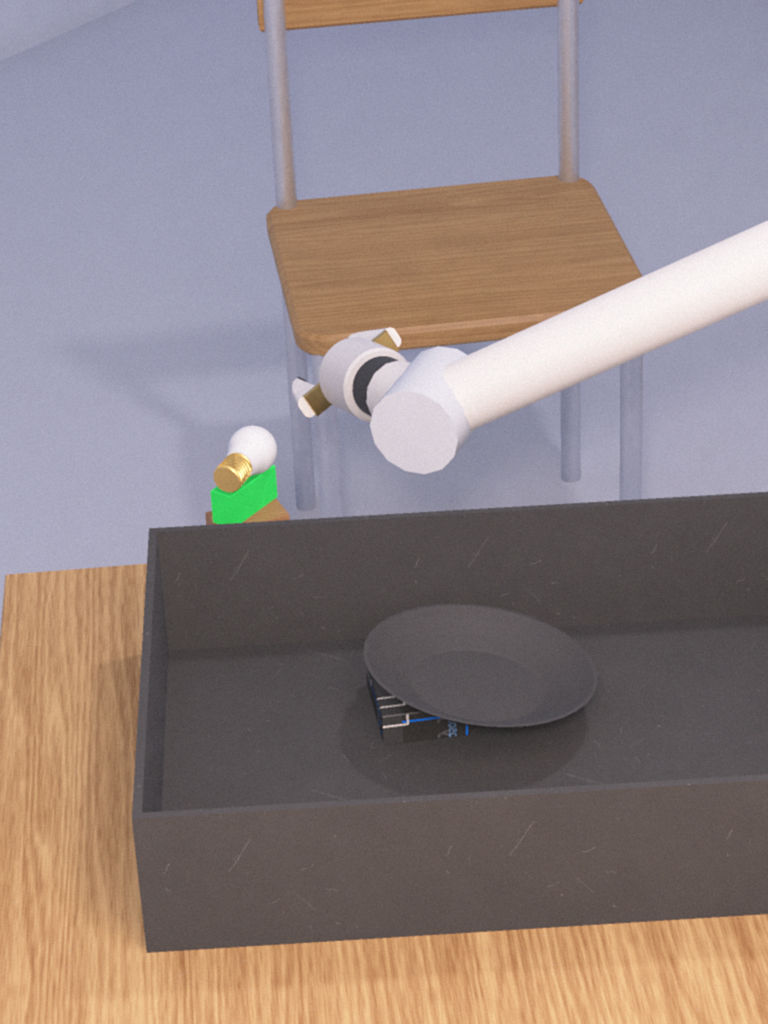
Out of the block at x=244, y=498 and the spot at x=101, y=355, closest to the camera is the block at x=244, y=498.
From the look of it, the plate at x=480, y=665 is 2.1 metres from the camera.
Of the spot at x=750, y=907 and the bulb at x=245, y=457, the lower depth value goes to the spot at x=750, y=907.
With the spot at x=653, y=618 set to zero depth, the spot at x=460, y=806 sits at -0.4 metres.
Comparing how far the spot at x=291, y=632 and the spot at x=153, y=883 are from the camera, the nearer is the spot at x=153, y=883.
